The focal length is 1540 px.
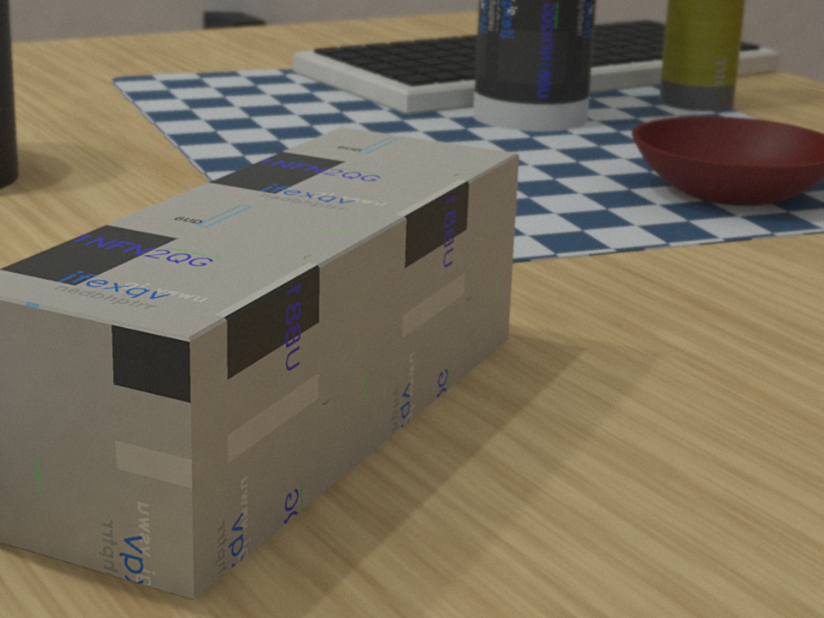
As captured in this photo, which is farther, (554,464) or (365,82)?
(365,82)

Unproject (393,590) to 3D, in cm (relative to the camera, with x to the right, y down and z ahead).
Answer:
(-0.5, 7.1, 38.8)

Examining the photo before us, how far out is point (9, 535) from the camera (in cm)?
40.1

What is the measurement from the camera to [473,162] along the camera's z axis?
51.5 cm

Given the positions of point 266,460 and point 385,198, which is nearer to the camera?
point 266,460

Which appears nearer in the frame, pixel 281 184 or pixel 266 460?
pixel 266 460

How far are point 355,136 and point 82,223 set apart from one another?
0.584 ft

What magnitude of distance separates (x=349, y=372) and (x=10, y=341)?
100 mm

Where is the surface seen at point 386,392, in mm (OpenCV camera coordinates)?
(-8, 25, 463)

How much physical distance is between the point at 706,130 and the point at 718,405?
308mm

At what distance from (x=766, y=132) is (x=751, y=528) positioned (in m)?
0.39

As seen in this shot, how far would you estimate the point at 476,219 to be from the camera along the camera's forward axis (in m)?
0.51

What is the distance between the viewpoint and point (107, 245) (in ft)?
1.37

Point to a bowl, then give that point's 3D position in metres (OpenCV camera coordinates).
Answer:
[732,148], at (0.162, -0.081, 0.781)

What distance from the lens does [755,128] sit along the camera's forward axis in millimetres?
782

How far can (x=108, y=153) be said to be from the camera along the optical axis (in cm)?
78.3

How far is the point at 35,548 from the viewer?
398mm

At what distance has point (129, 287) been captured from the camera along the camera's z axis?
0.39 m
